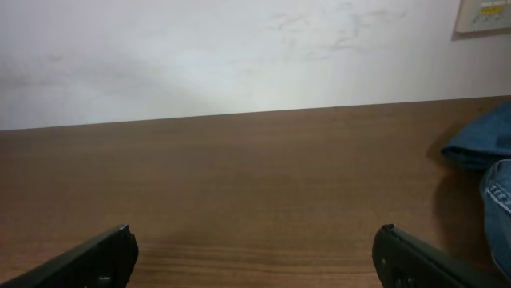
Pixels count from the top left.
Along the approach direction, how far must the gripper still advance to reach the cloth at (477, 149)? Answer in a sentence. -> The cloth at (477, 149) lies ahead of the gripper tips, along the gripper axis, by 228 mm.
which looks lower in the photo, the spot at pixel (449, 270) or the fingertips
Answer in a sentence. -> In the photo, the spot at pixel (449, 270) appears lower than the fingertips.
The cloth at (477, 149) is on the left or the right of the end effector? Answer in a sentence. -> To reach the cloth at (477, 149), the hand has to go right.
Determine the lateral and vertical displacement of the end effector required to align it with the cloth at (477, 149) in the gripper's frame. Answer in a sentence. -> Aligning the claw with the cloth at (477, 149) in the end effector's frame takes 288 mm to the right and 73 mm down.
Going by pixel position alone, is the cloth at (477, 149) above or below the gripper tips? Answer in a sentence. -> In the image, the cloth at (477, 149) is above the gripper tips.
